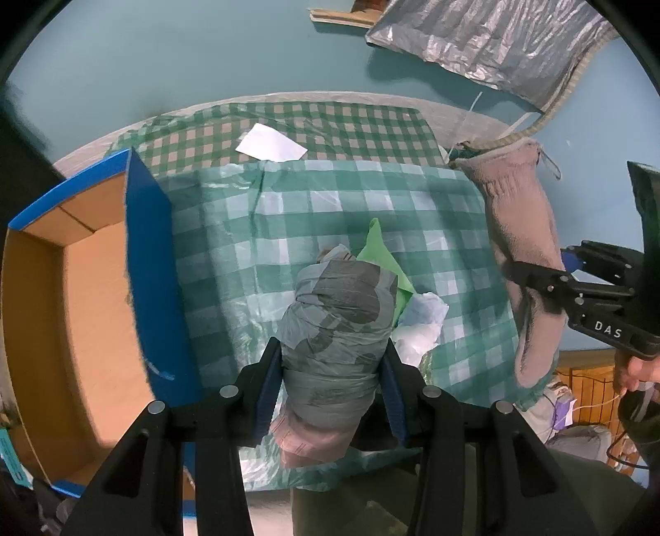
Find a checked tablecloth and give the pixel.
[322, 214]

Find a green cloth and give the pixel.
[382, 255]

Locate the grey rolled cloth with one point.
[335, 316]

